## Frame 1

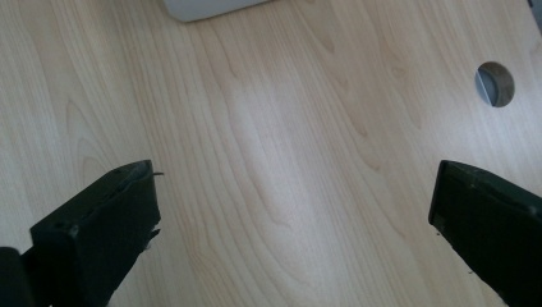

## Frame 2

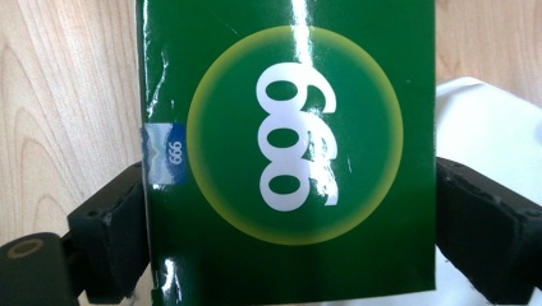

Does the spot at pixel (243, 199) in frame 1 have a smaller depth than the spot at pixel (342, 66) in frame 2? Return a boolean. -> false
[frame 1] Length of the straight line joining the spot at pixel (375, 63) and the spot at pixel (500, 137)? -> roughly 154 mm
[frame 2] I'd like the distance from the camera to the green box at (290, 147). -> roughly 69 mm
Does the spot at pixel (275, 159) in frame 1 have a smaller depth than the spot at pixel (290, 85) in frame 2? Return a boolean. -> false
